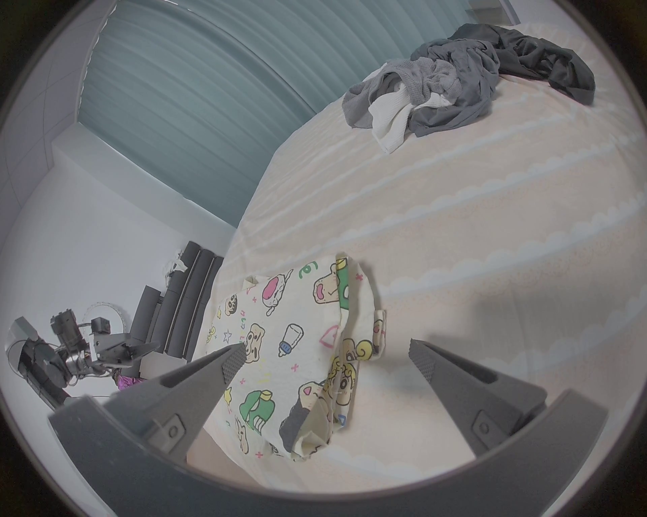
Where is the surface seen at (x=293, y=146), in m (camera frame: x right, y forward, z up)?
(-0.150, 0.781, 0.566)

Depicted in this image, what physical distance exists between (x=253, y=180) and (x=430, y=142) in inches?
70.75

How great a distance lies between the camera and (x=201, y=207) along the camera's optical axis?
1.837 meters

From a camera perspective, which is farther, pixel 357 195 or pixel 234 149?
pixel 234 149

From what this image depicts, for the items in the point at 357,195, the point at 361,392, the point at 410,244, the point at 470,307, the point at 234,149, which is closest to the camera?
the point at 470,307

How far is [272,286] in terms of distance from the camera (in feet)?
0.632

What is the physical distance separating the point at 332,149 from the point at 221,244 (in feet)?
6.639

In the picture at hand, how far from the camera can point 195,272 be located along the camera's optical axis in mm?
1630

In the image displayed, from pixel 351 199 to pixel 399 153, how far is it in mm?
107

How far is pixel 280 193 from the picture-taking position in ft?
1.656

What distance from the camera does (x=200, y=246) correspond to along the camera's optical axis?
1759 millimetres

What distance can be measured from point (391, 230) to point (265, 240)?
31.0 cm

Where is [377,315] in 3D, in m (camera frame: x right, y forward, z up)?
(0.048, 0.146, -0.050)

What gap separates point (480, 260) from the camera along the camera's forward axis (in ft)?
0.364

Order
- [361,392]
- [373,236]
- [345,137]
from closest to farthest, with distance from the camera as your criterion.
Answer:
[361,392] < [373,236] < [345,137]

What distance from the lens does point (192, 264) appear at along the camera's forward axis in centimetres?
162.9

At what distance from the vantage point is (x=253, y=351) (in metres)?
0.188

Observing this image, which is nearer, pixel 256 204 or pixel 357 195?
pixel 357 195

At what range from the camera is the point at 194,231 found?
5.668ft

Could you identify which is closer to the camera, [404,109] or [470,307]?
[470,307]

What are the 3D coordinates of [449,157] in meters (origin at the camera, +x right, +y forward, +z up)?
(0.158, 0.169, 0.127)

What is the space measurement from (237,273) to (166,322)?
5.248 feet

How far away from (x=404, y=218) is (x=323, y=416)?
200 millimetres
